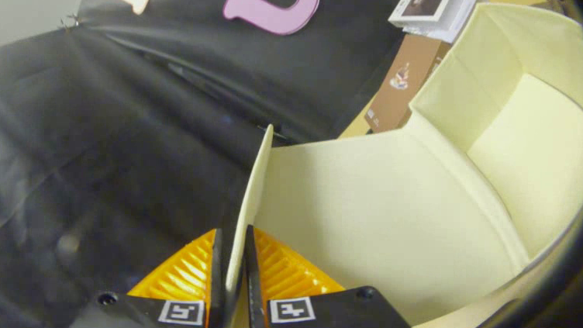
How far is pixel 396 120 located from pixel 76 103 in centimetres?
84.5

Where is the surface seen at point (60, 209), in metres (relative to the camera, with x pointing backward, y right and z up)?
(-0.374, -0.481, -0.140)

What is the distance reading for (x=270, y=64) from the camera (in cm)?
83.2

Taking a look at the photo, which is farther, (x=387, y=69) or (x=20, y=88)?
(x=387, y=69)

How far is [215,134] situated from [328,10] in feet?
2.01

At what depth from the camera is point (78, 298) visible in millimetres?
300

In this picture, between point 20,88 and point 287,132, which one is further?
point 287,132

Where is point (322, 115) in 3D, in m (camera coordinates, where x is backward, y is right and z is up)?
(-0.948, 0.124, 0.208)

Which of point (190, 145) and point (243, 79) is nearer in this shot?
point (190, 145)

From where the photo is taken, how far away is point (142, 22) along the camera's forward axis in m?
0.71

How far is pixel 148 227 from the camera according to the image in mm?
485

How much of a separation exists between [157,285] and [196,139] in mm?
681

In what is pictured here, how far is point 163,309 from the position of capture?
65 mm

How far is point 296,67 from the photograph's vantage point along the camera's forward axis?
32.94 inches

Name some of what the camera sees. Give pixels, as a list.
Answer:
- storage box (517,153)

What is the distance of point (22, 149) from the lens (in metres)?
0.36

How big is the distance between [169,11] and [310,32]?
0.53m

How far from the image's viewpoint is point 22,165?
0.34 metres
